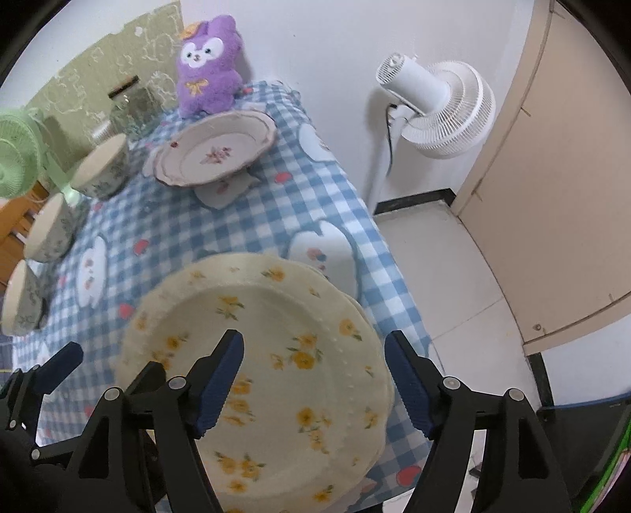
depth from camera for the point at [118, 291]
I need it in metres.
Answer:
0.215 m.
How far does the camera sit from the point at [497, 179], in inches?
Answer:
30.5 in.
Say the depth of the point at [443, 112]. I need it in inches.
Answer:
15.5 in.
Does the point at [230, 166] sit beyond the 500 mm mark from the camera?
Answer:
No.
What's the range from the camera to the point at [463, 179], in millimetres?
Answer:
978 mm.
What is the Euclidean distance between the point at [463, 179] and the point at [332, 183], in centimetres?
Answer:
107.5 cm.
